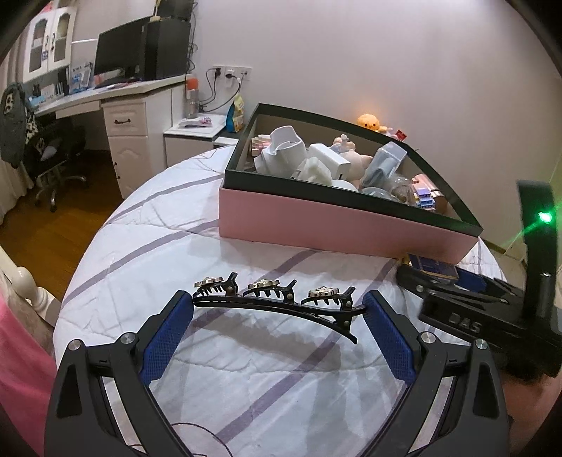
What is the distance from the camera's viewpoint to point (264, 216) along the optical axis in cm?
15.5

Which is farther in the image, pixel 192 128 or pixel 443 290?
pixel 192 128

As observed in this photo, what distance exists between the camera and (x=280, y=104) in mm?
1176

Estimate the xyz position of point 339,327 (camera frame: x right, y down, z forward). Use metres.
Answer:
(0.034, 0.051, 0.104)

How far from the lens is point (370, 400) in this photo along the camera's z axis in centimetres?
9.2

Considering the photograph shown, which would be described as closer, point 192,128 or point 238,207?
point 238,207

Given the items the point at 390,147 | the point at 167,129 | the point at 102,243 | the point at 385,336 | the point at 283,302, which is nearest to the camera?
the point at 385,336

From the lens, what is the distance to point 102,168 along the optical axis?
135.9 cm

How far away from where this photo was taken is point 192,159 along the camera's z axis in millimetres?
249

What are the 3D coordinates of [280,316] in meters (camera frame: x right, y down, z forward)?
(0.003, 0.054, 0.129)

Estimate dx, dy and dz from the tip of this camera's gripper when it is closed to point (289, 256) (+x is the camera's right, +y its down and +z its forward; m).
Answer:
(0.011, -0.016, 0.036)

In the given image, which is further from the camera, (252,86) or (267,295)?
(252,86)

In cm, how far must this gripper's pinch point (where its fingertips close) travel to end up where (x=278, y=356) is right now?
4.2

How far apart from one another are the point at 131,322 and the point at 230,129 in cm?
123.2

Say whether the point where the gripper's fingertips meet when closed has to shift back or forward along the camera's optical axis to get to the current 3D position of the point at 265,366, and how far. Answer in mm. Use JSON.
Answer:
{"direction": "back", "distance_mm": 26}

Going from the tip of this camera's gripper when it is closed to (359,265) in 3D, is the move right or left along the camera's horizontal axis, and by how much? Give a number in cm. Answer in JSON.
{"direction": "right", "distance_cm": 7.1}

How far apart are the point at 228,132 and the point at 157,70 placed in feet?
1.876

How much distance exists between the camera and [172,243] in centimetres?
15.2

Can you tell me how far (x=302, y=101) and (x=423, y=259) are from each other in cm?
127.6

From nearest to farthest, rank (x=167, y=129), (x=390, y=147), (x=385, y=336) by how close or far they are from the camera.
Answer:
(x=385, y=336) → (x=390, y=147) → (x=167, y=129)

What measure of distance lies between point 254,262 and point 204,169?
140 millimetres

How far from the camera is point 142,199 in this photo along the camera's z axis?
0.597 feet

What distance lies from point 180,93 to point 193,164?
3.730 feet

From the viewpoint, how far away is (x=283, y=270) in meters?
0.156

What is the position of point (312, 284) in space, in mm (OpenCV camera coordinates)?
(27, 38, 152)

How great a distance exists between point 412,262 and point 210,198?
200mm

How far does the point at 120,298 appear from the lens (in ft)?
0.361
